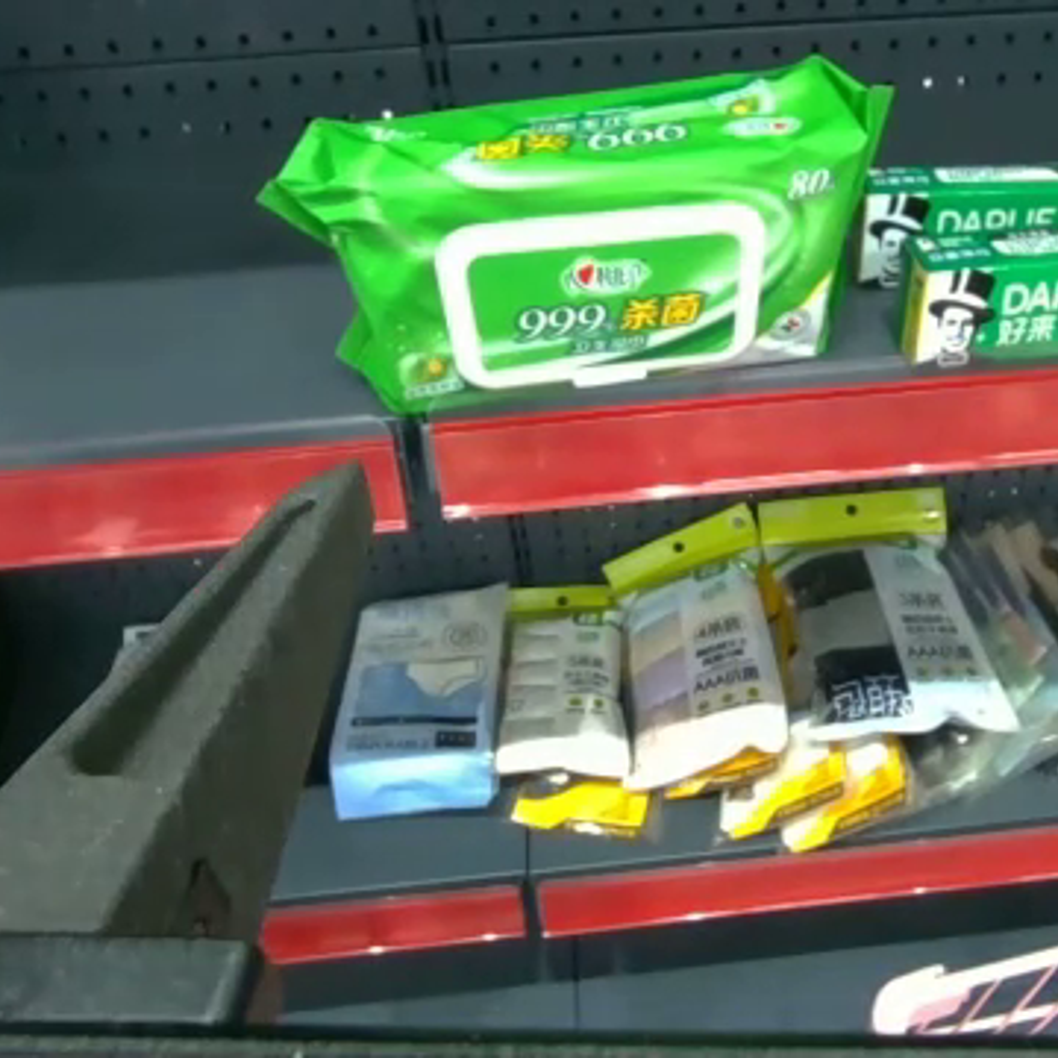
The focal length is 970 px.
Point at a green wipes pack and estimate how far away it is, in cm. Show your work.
Pixel: (583, 239)
Edge pixels: (348, 269), (856, 203)
Span in pixels = sqrt((856 - 348)**2 + (269 - 203)**2) = 512 px
Actual span ~ 17.6 cm
Distance = focal length * actual span / span in pixels = 970 * 17.6 / 512 = 33.3 cm
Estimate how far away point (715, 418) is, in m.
0.385
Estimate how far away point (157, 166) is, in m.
0.583
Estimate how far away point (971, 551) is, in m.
0.833
